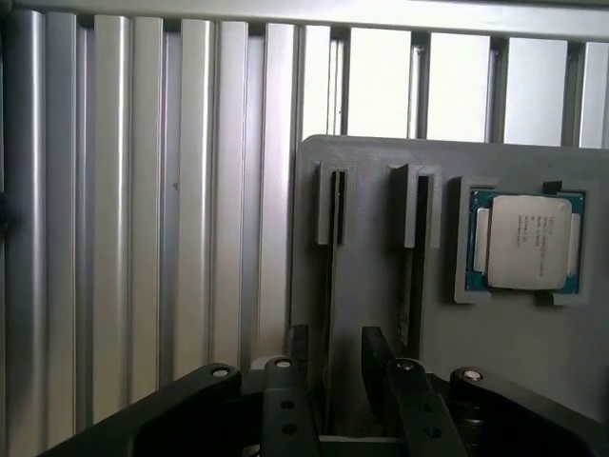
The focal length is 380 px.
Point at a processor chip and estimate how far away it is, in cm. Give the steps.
Location: (529, 230)
Endpoints: (525, 288), (532, 196)
Span in pixels = √((532 - 525)² + (288 - 196)²) = 92 px
True span ≈ 4.2 cm
Distance from the camera = focal length × true span / span in pixels = 380 × 4.2 / 92 = 17.3 cm
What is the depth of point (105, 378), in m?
0.18
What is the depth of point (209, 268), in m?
0.18
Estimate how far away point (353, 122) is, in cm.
18.2
